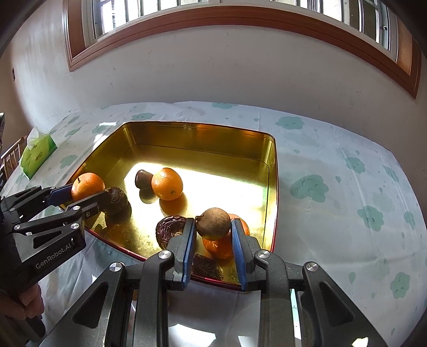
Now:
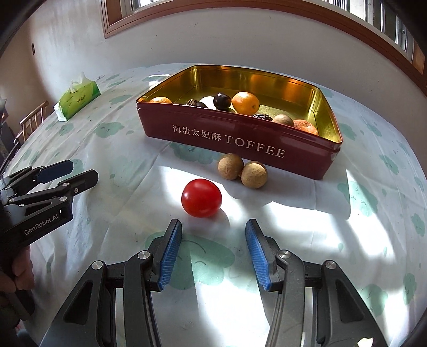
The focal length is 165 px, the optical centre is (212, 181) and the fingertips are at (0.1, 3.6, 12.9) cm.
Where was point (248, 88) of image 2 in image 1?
[194, 139]
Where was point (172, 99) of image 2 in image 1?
[101, 175]
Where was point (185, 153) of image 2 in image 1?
[105, 258]
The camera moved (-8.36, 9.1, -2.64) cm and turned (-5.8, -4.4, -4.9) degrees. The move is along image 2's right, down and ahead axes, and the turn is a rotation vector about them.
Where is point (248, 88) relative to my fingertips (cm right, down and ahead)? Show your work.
In image 1: (194, 139)
Lens distortion: too large to triangulate
Depth ≈ 26.8 cm
Right of the camera ≈ 6.7 cm
Down from the camera ≈ -17.3 cm
Offset = (right, down, depth) − fingertips = (6.7, -17.3, 26.8) − (0.1, 3.6, 12.9) = (6.6, -20.9, 13.9) cm
Between the fingers? no
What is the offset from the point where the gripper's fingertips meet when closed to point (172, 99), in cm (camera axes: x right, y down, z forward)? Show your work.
In image 1: (101, 175)
Lens distortion: too large to triangulate
Depth ≈ 24.4 cm
Right of the camera ≈ -6.7 cm
Down from the camera ≈ -13.6 cm
Offset = (right, down, depth) − fingertips = (-6.7, -13.6, 24.4) − (0.1, 3.6, 12.9) = (-6.8, -17.2, 11.5) cm
Between the fingers? no
